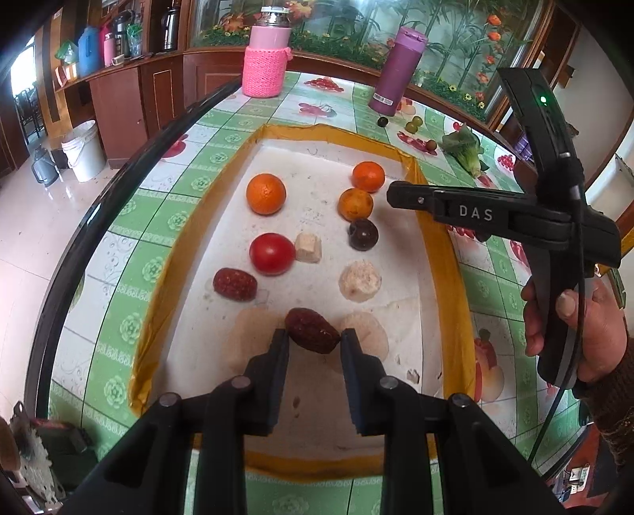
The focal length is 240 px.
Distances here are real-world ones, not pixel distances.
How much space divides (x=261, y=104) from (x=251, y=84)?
0.170ft

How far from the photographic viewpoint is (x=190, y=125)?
259 millimetres

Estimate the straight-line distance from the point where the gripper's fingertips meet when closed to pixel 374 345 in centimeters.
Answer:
3.8

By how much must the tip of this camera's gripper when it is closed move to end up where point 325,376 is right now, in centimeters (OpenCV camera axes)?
(0.8, 3.2, 1.5)

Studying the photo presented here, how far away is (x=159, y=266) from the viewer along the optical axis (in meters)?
0.160

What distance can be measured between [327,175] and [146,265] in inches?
7.91

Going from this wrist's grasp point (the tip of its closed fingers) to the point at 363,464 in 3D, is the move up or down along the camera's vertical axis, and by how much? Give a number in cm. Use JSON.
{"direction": "down", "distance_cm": 6.2}

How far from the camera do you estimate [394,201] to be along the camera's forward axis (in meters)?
0.188

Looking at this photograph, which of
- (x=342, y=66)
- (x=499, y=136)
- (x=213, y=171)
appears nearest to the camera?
(x=213, y=171)

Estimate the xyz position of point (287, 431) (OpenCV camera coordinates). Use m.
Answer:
(-0.015, 0.095, 0.123)

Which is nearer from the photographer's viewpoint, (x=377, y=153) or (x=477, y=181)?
(x=377, y=153)

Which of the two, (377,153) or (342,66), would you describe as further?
(342,66)

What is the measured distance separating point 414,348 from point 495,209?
118mm

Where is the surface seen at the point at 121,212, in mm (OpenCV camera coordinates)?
(-181, -57, 173)

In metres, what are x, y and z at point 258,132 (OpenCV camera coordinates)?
(-0.059, -0.153, 0.229)

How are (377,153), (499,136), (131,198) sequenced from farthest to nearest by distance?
1. (499,136)
2. (377,153)
3. (131,198)

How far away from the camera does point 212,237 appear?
7.09 inches

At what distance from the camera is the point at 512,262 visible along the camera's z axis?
0.896 ft

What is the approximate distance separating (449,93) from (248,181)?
1.413m

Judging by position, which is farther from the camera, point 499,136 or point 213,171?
point 499,136

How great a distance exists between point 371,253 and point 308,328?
112 mm

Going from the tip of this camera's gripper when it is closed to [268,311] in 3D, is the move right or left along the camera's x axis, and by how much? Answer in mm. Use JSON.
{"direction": "left", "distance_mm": 30}

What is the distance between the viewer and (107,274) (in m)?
0.143

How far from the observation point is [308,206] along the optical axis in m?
0.222

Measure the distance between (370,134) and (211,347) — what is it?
1.227 feet

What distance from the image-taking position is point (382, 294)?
189mm

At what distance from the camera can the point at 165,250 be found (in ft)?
0.549
